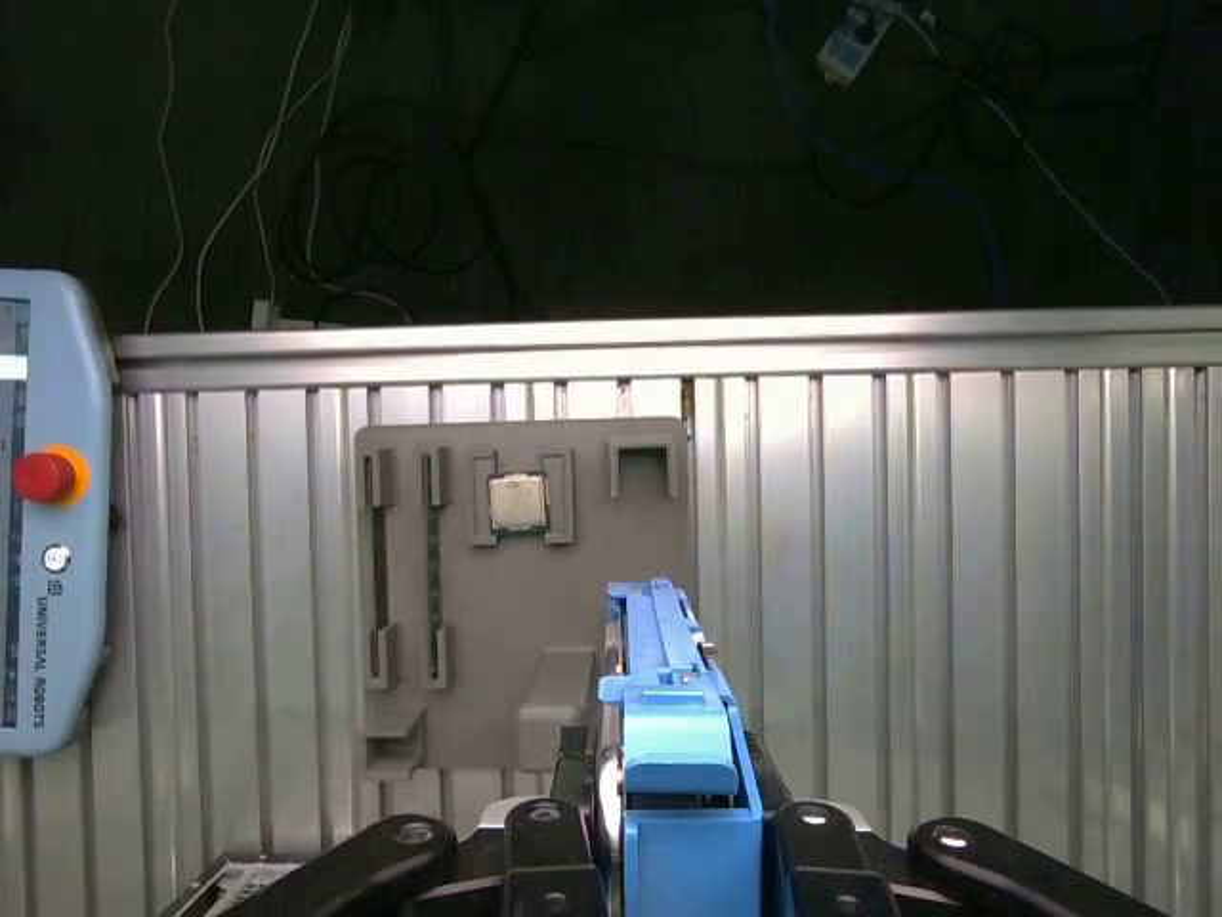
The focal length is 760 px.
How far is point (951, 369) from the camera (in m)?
0.471
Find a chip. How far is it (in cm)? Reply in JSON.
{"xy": [520, 501], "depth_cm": 45.9}
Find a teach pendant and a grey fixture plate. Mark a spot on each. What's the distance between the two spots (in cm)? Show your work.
Teach pendant: at (41, 593), depth: about 45.1 cm
Grey fixture plate: at (495, 633), depth: about 47.0 cm
Offset in the image plane: about 27.4 cm
Depth offset = 47.0 - 45.1 = 1.9 cm
Total distance = sqrt(offset in the image plane^2 + depth offset^2) = sqrt(27.4^2 + 1.9^2) = 27.5 cm
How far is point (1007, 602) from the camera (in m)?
0.475
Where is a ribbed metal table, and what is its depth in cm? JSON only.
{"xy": [955, 574], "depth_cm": 47.5}
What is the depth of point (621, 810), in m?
0.119
